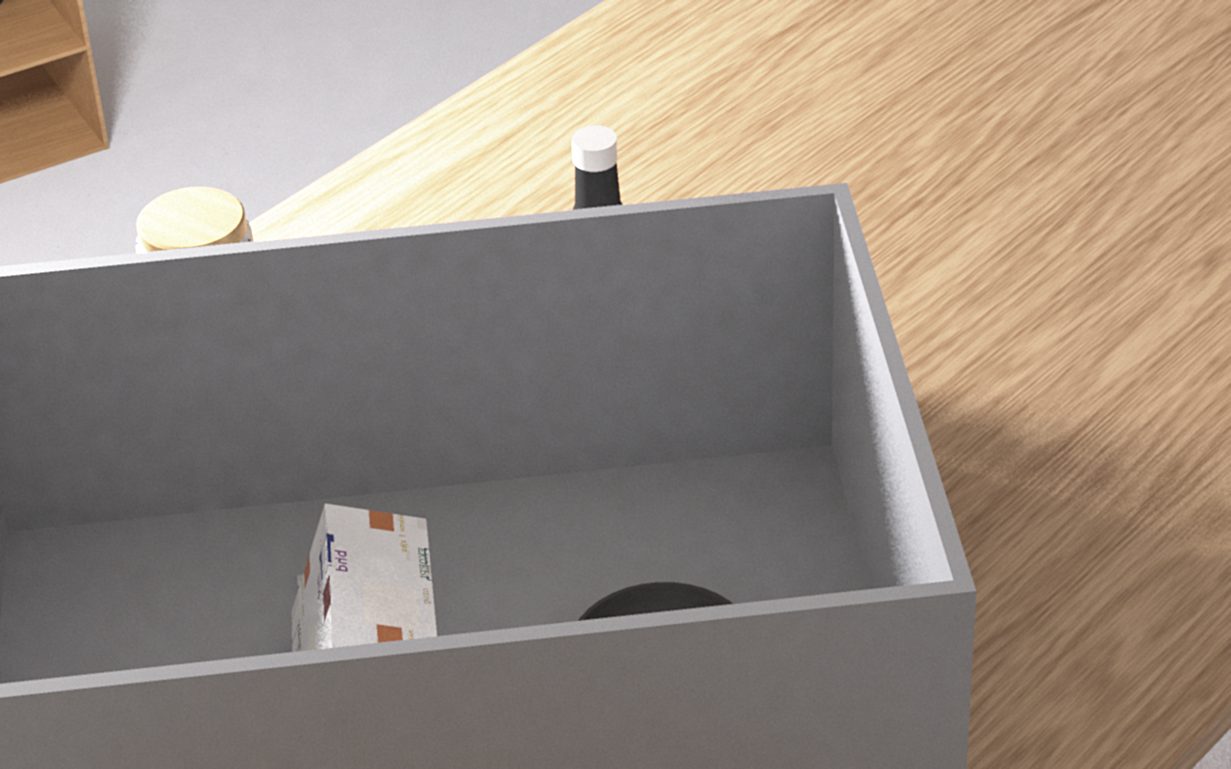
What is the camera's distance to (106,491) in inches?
76.04

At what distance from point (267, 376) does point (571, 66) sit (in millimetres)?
602

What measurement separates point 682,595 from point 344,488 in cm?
27.4

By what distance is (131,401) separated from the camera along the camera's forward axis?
6.185 ft

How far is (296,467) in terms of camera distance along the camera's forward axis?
76.27 inches

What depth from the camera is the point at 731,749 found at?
1.598m

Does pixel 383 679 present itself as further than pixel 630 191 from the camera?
No

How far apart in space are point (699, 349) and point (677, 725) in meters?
0.397

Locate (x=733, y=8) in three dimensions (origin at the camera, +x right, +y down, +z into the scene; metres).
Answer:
(0.103, -0.329, 2.452)

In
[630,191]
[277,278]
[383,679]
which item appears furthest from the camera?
[630,191]

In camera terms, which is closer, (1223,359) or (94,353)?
(94,353)

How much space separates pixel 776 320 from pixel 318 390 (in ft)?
1.031

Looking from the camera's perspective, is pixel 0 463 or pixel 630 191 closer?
pixel 0 463

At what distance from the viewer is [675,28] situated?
243.0 cm

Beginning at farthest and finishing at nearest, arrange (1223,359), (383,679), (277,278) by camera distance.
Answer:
1. (1223,359)
2. (277,278)
3. (383,679)

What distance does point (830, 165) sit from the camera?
2.256 m

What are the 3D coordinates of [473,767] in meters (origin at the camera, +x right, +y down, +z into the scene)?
(-0.080, 0.217, 1.583)

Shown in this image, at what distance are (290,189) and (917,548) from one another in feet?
6.592

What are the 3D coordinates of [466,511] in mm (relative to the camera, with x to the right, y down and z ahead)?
(-103, 88, 1941)

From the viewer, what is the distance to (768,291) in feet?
6.197

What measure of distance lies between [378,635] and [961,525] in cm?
44.0

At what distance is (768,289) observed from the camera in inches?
74.33

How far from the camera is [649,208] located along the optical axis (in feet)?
6.036
